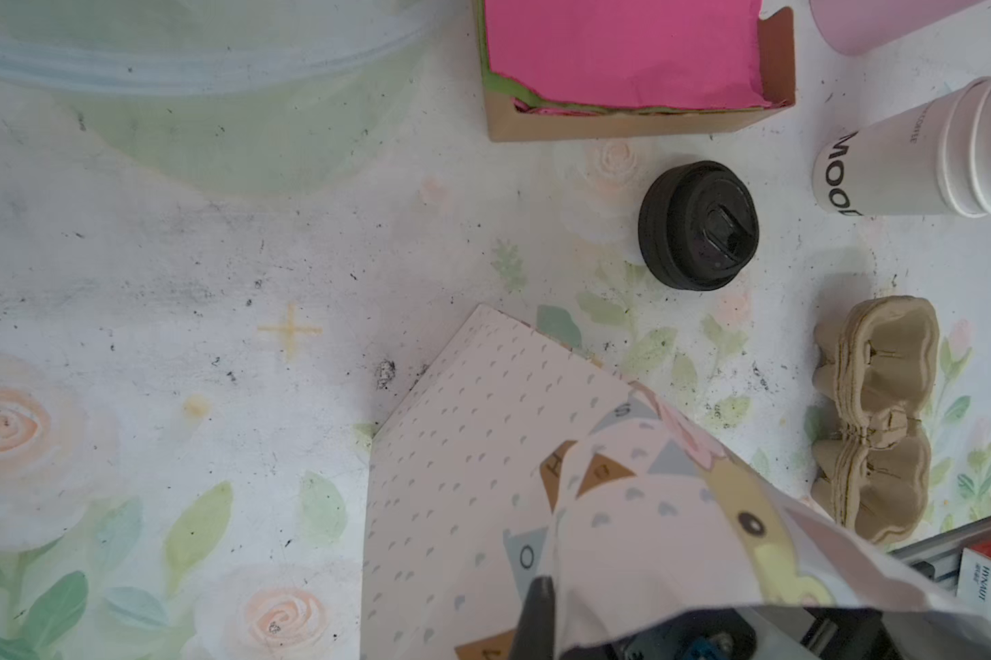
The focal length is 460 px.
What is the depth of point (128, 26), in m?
0.229
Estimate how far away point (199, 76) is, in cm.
24.2
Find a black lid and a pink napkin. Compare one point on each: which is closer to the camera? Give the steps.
Black lid: at (698, 224), depth ≈ 32.8 cm
Pink napkin: at (611, 28), depth ≈ 27.9 cm
Comparison: 27.9 < 32.8
Closer: pink napkin
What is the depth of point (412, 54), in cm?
27.8
